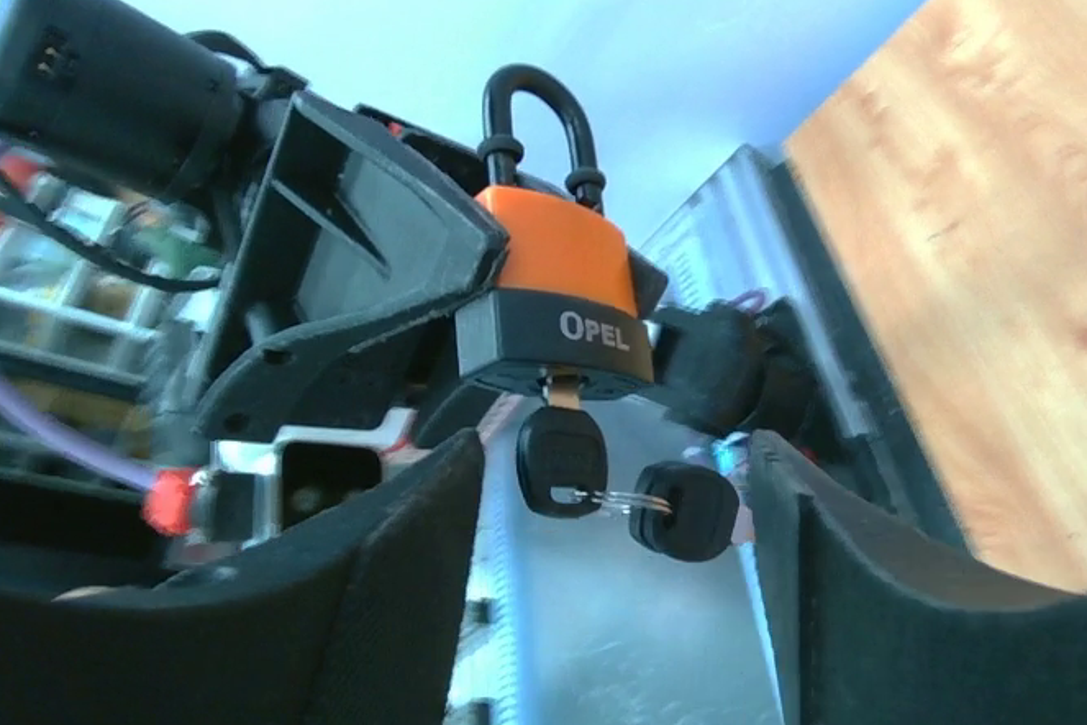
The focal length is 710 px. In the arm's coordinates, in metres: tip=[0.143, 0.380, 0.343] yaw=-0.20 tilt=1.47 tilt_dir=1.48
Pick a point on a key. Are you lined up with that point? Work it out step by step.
Key: pixel (559, 458)
Going straight down, the gripper lands at: (619, 447)
Offset right in the image: about -0.006 m
Offset up in the image: about -0.003 m
Image right, in the arm's axes = (cos(yaw), sin(yaw)) = (cos(-0.20), sin(-0.20)) = (0.980, -0.199)
Image up, in the arm's axes = (-sin(yaw), cos(yaw)) = (0.199, 0.980)
Move = offset right * image right + offset up * image up = -0.006 * (0.980, -0.199) + (-0.003) * (0.199, 0.980) = (-0.006, -0.002) m
Goal = tip + move = (0.143, 0.380) + (-0.006, -0.002) = (0.137, 0.378) m
Distance to move = sqrt((-0.006)^2 + (-0.002)^2) = 0.006 m
Lined up (within 0.02 m)? 0.006 < 0.02, so yes
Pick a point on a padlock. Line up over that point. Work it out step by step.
Padlock: pixel (551, 269)
Going straight down, the gripper lands at: (619, 447)
Offset right in the image: about 0.005 m (as if seen from straight overhead; perspective puts the point's pixel left of the landing spot)
Offset up in the image: about 0.033 m
Image right, in the arm's axes = (cos(yaw), sin(yaw)) = (cos(-0.20), sin(-0.20)) = (0.980, -0.199)
Image up, in the arm's axes = (-sin(yaw), cos(yaw)) = (0.199, 0.980)
Move = offset right * image right + offset up * image up = 0.005 * (0.980, -0.199) + 0.033 * (0.199, 0.980) = (0.011, 0.031) m
Goal = tip + move = (0.143, 0.380) + (0.011, 0.031) = (0.154, 0.411) m
Distance to move = sqrt(0.011^2 + 0.031^2) = 0.033 m
Lined up before moving (within 0.02 m)? 0.033 >= 0.02, so no
